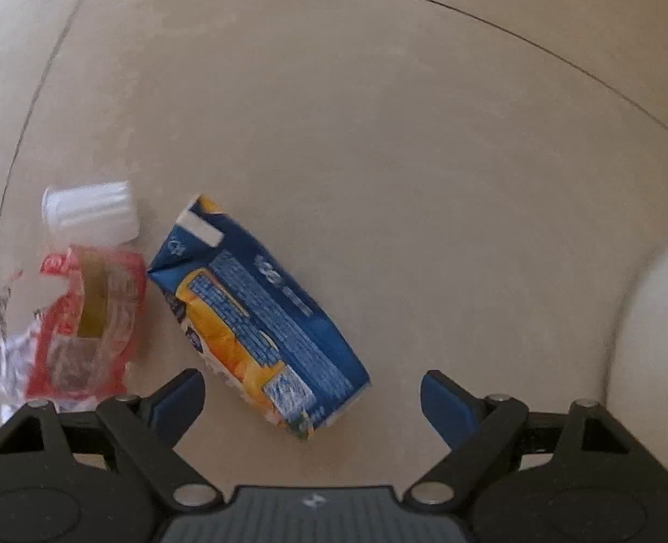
Operator: Looking at this photo, is point (516, 8) or point (159, 66) farther from where the picture was taken?
Robot: point (516, 8)
Operator: Distance, point (569, 306) to point (159, 66)? [inches]
Robot: 12.7 in
Operator: How far from the camera would you say point (360, 435) is? [inches]
Robot: 9.1 in
Operator: Estimate the camera's range to point (495, 383). [inches]
Robot: 9.6 in
Operator: Point (318, 102) — depth? [inches]
Robot: 9.0 in
Operator: How far does point (49, 16) sit from point (360, 435)? [inches]
Robot: 14.8 in
Operator: Estimate depth: point (569, 306). [inches]
Robot: 9.9 in
